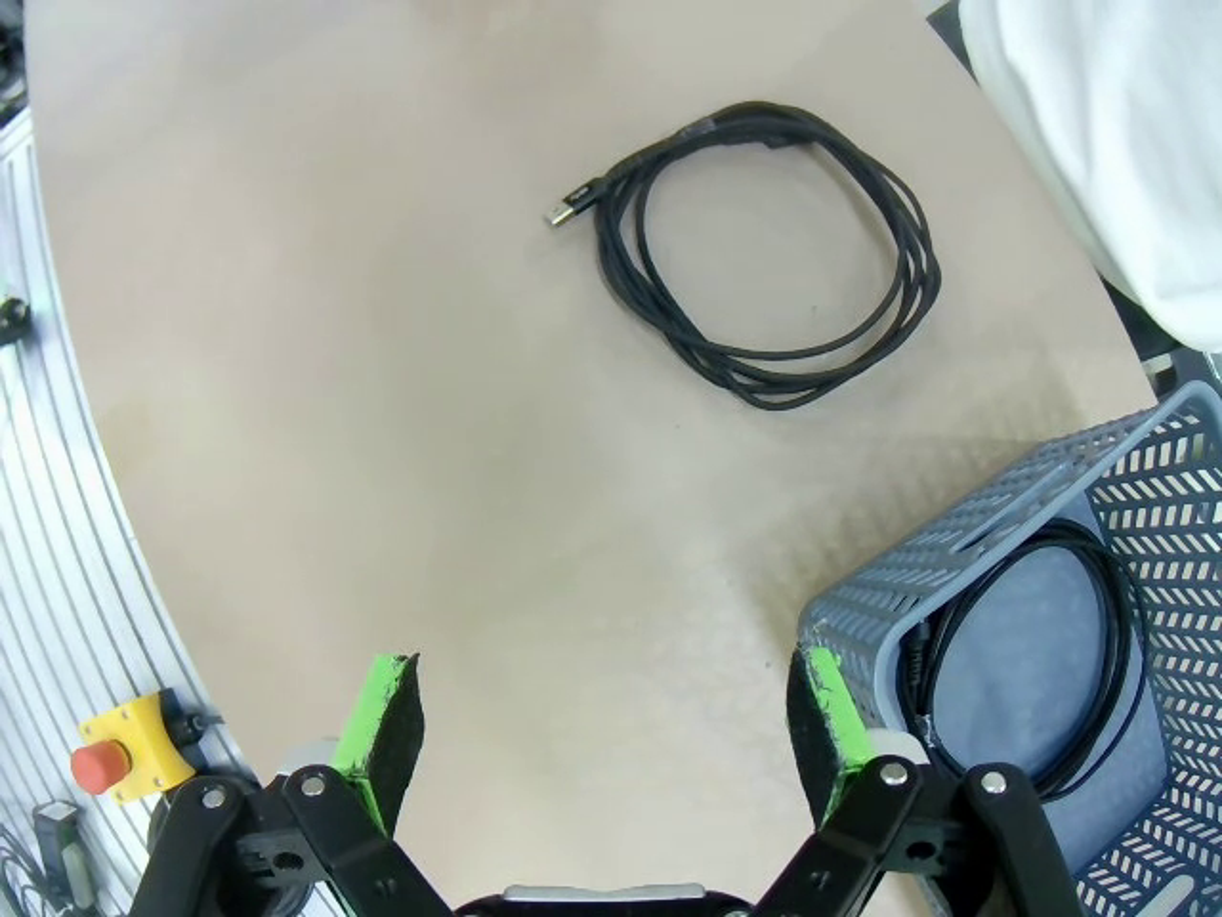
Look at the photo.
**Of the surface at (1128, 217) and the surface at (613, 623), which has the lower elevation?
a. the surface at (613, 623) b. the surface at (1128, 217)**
a

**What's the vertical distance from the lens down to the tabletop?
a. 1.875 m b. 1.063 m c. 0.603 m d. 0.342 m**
d

